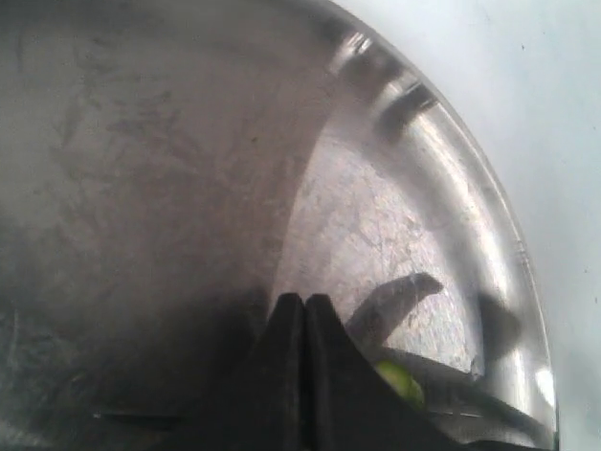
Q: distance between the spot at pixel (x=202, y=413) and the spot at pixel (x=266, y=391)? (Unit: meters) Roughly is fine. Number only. 0.01
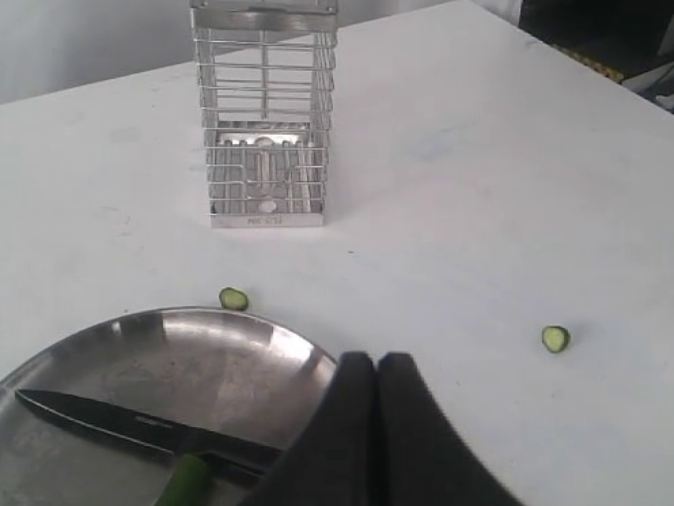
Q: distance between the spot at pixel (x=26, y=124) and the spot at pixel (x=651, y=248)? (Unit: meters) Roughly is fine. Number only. 0.62
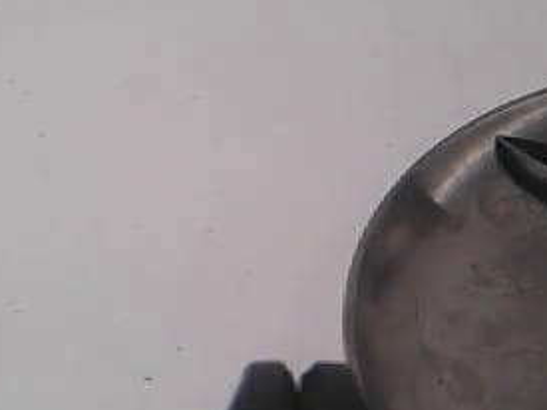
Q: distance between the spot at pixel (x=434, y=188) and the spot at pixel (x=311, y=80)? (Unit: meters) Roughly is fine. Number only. 0.11
